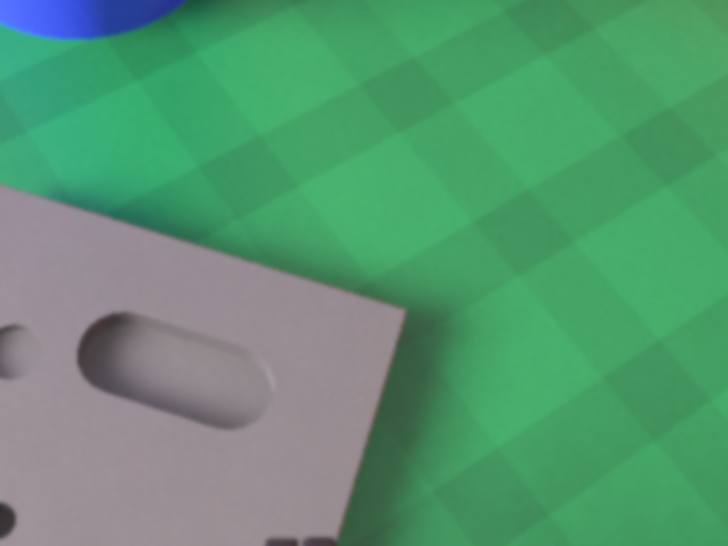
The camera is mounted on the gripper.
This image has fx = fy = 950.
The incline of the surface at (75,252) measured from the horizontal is 0°.
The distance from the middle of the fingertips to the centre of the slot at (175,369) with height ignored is 60 millimeters.
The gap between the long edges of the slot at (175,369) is 22 millimeters.
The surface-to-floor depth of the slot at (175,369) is 7 millimeters.
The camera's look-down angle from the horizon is 61°.
